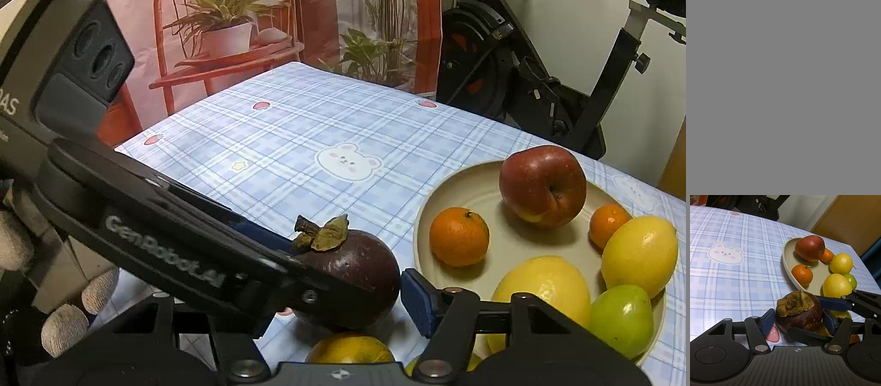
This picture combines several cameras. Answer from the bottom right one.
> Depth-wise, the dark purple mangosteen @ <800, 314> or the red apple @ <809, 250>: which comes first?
the dark purple mangosteen
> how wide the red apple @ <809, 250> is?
6.1 cm
